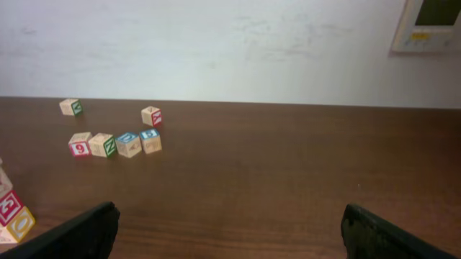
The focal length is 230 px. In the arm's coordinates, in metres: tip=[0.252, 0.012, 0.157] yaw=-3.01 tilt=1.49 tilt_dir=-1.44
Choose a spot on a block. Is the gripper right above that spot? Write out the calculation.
Block: pixel (127, 141)
Where the gripper would land: below the image
Gap right in the image ≈ -0.177 m
Gap up in the image ≈ 0.272 m
Image right, in the arm's axes = (cos(yaw), sin(yaw)) = (cos(-3.01), sin(-3.01)) = (-0.991, -0.131)
Image up, in the arm's axes = (-sin(yaw), cos(yaw)) = (0.131, -0.991)
Move = gap right × image right + gap up × image up = -0.177 × (-0.991, -0.131) + 0.272 × (0.131, -0.991) = (0.211, -0.246) m
Target = tip + move = (0.252, 0.012) + (0.211, -0.246) = (0.463, -0.234) m
Distance to move = √(0.211² + (-0.246)²) = 0.324 m
Lined up (within 0.02 m)? 0.324 ≥ 0.02, so no
